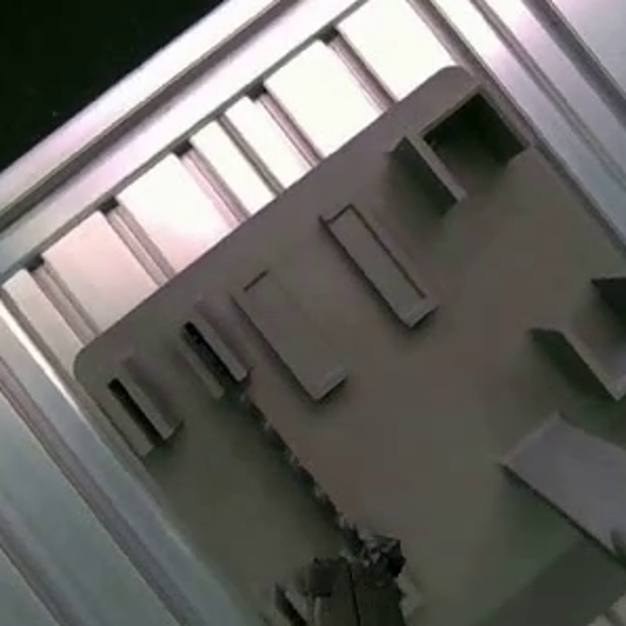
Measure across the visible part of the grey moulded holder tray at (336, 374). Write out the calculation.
Physical span ≈ 21.7 cm
Edge pixels: (263, 210), (584, 623)
Span in pixels = √((584 − 263)² + (623 − 210)²) = 523 px
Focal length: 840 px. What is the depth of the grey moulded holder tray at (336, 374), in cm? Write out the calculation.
Distance = focal length × physical span ÷ span in pixels = 840 × 21.7 ÷ 523 = 34.9 cm
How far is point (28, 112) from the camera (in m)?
1.17
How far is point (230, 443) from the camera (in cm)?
34.3
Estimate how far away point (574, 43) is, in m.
0.36
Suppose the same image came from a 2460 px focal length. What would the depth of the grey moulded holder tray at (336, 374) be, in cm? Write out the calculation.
Distance = focal length × physical span ÷ span in pixels = 2460 × 21.7 ÷ 523 = 102.1 cm
